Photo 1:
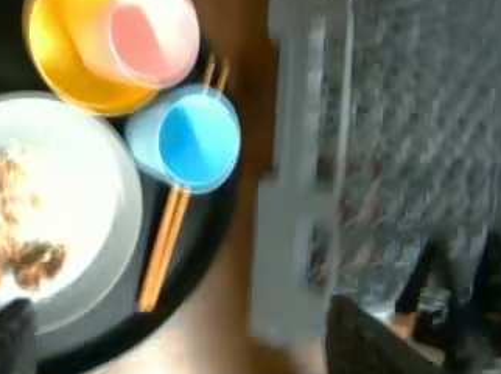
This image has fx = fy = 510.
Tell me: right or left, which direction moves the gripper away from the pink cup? Right
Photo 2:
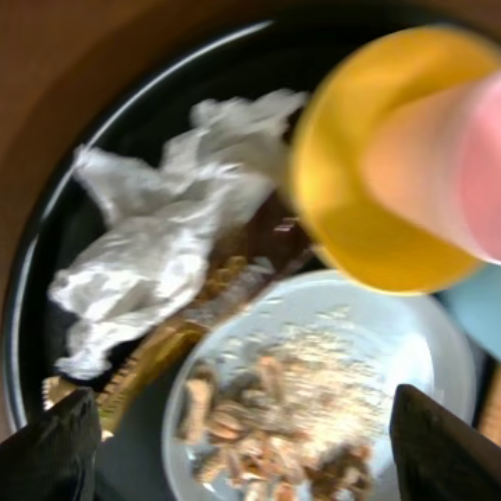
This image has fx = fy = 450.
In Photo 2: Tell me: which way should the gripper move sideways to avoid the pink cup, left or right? Left
